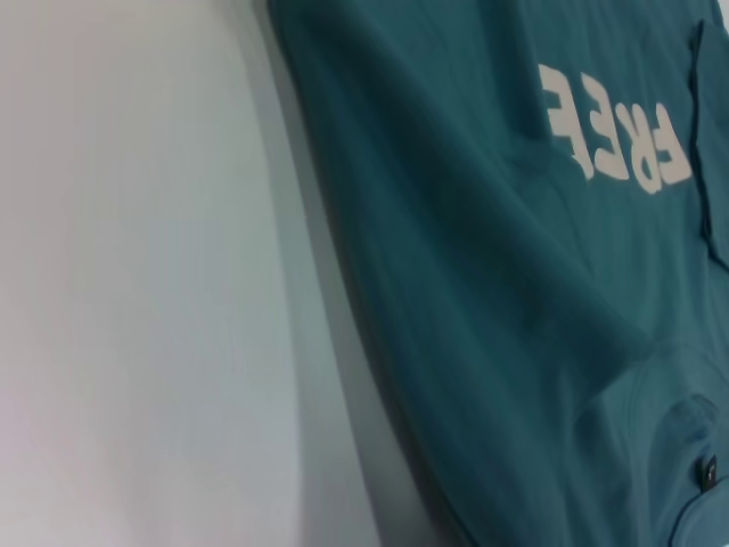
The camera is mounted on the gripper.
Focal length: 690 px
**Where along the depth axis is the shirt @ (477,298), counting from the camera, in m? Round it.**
0.20 m

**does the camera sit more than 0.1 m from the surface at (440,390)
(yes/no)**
Yes

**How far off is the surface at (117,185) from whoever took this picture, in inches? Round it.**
6 in

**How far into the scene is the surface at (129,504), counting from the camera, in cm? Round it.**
14 cm

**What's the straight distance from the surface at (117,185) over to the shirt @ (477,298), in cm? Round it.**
10 cm

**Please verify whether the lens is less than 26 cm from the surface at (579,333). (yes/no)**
Yes

